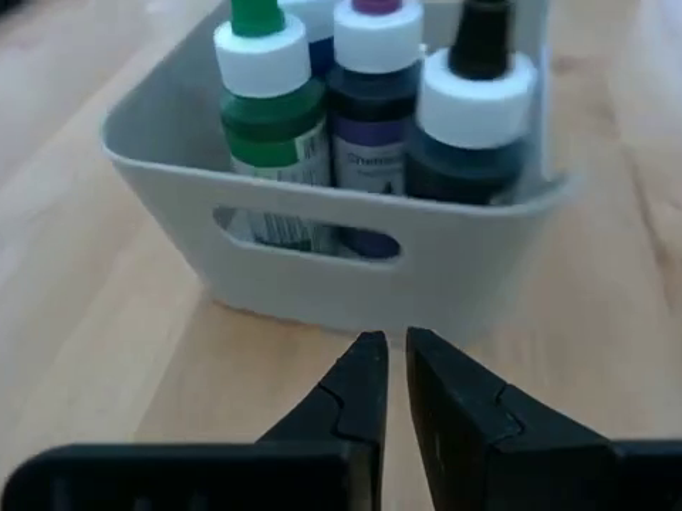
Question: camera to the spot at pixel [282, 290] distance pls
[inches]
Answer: 6.3 inches

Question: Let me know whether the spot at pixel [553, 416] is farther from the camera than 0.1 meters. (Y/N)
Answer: N

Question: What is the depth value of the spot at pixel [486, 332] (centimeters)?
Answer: 17.3 centimeters

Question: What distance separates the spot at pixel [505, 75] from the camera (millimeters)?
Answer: 113 millimeters

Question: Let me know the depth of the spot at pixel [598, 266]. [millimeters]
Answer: 193 millimeters

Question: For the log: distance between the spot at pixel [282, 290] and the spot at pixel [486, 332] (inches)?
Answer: 3.1 inches

